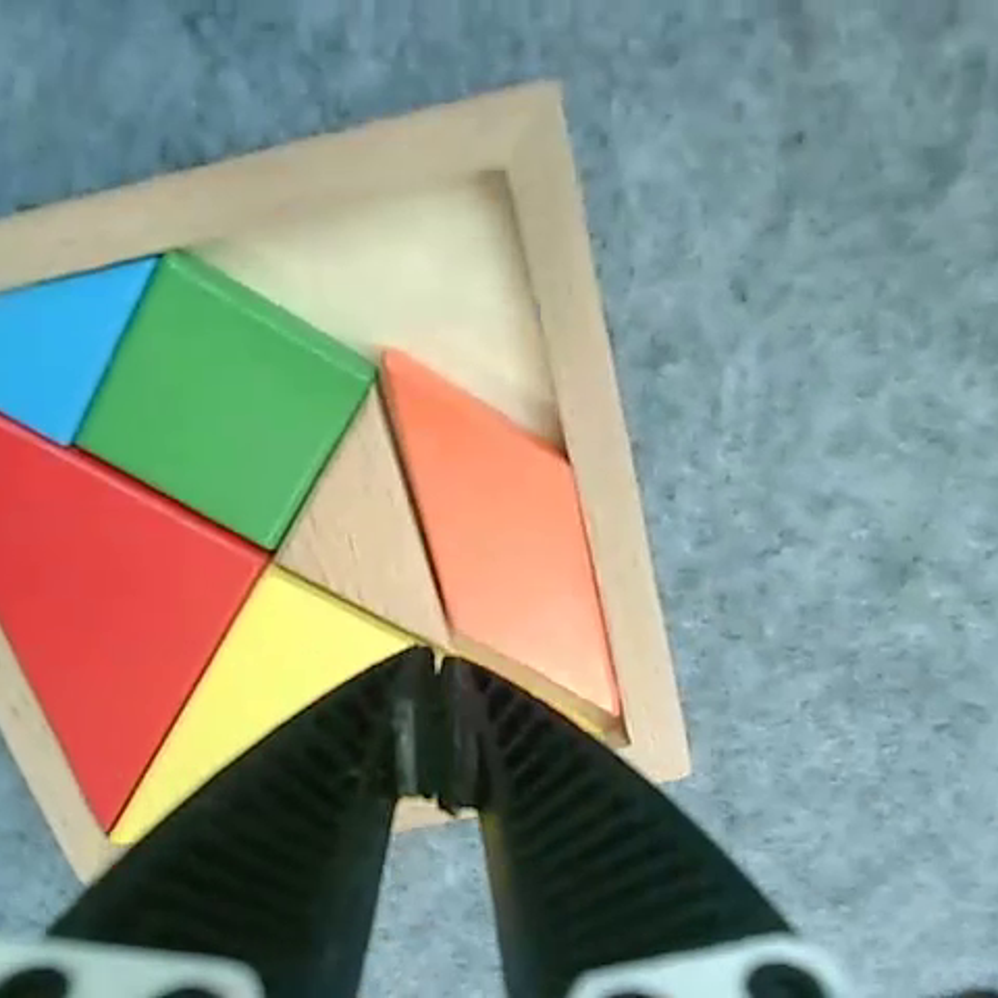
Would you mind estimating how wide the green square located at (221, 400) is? 3.6cm
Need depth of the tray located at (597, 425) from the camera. 14.9cm
